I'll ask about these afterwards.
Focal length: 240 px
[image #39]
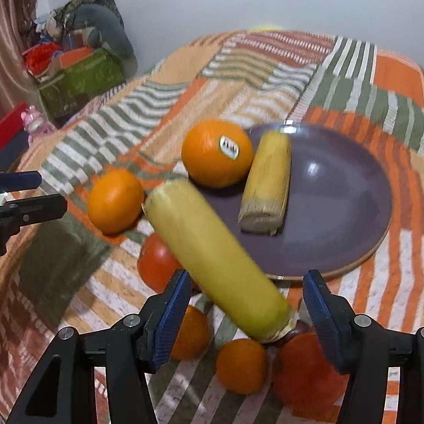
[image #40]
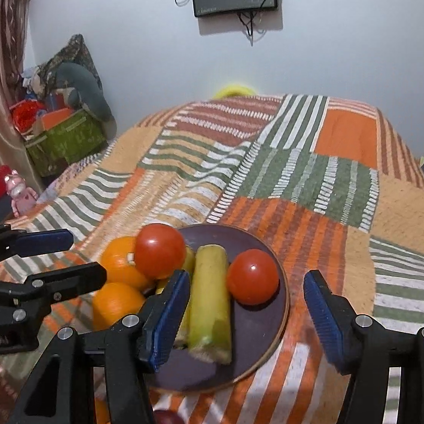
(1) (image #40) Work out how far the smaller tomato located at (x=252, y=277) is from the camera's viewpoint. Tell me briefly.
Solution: Around 7.5 inches.
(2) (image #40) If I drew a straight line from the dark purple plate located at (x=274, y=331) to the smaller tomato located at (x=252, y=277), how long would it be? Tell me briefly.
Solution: Around 1.9 inches.
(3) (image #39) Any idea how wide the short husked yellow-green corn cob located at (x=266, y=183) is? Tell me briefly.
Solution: The short husked yellow-green corn cob located at (x=266, y=183): about 1.4 inches.
